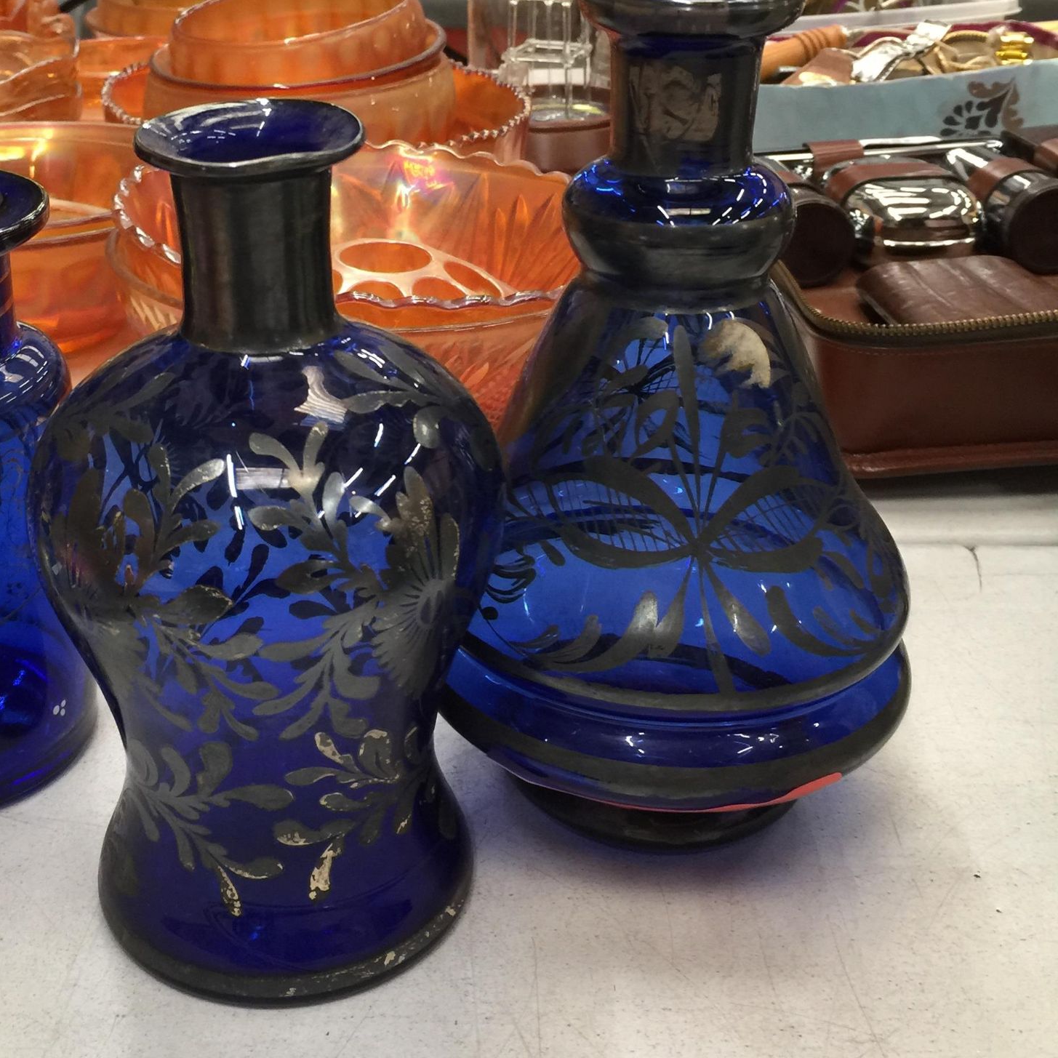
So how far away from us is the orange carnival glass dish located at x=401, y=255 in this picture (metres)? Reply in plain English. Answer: Close to 0.692 m.
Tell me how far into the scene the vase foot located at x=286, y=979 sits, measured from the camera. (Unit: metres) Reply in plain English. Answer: Estimated at 0.484 m.
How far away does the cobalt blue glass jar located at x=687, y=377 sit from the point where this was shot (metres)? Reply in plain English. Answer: Somewhere near 0.494 m.
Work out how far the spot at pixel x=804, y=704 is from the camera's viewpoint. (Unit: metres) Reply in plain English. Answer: It's about 0.493 m away.
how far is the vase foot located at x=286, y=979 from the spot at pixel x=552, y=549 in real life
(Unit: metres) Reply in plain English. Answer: I get 0.111 m.
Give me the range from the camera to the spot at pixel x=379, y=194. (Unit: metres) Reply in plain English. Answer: Somewhere near 0.704 m.
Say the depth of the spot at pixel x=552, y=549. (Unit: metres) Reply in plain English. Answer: About 0.507 m.
